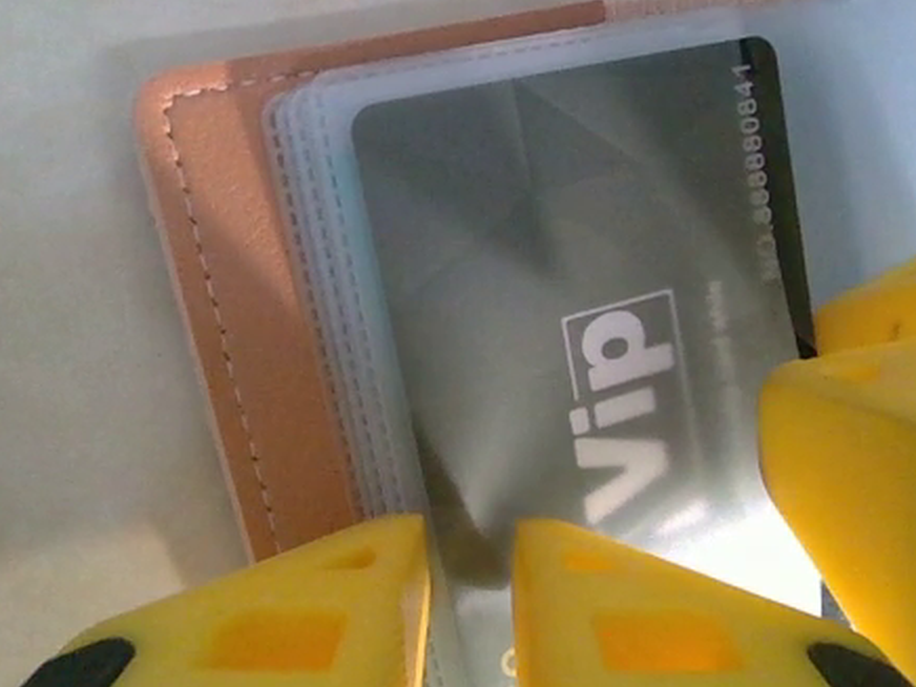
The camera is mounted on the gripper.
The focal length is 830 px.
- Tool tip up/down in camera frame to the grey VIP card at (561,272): up
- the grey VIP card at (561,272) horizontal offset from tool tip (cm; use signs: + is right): +1.1
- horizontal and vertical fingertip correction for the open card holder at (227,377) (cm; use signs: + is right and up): -2.7, +2.1
